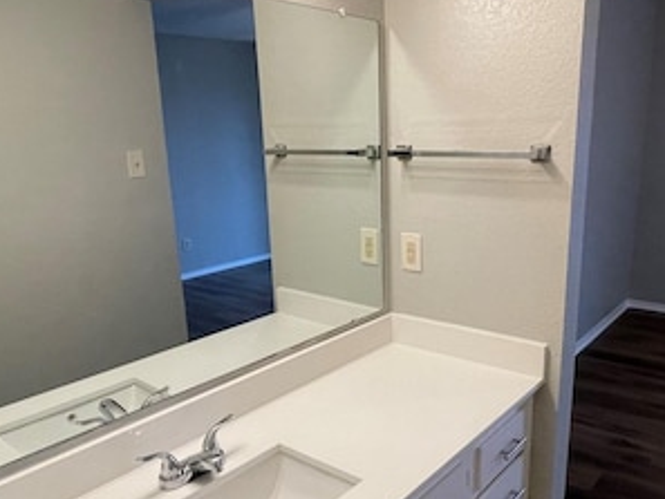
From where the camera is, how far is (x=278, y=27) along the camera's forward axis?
1587 millimetres

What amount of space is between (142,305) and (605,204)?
11.1 ft

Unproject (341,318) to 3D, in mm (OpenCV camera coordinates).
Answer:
(38, 229, 1849)

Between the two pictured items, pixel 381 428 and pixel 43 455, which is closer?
pixel 43 455

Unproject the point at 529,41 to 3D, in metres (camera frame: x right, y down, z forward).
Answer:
(0.52, -0.53, 1.49)

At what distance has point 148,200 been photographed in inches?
56.2

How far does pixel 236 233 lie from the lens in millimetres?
1644

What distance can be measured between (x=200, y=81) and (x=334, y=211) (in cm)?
58

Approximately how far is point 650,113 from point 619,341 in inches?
70.0

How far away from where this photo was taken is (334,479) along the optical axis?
1.27 meters

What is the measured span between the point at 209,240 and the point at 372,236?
1.82 ft

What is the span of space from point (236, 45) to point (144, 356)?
2.63 feet

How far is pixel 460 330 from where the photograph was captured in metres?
1.78

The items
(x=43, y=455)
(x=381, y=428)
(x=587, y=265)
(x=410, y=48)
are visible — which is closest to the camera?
(x=43, y=455)

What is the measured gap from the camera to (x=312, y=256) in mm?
1841

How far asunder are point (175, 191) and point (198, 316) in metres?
0.32

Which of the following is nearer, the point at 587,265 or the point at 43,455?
the point at 43,455

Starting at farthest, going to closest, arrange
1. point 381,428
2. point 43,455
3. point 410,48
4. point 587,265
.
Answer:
1. point 587,265
2. point 410,48
3. point 381,428
4. point 43,455

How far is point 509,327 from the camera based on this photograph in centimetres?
166

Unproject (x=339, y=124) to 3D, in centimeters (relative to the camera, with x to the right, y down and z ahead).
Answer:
(3, -38, 181)

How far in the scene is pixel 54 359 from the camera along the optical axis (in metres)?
1.27

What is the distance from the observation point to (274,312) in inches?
68.4

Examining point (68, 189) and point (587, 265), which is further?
point (587, 265)
